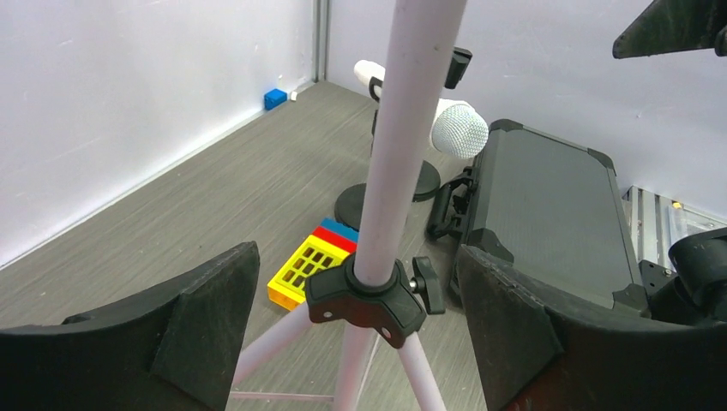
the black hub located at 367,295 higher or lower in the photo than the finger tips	Lower.
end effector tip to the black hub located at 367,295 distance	4.1 cm.
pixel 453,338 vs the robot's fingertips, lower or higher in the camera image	Lower.
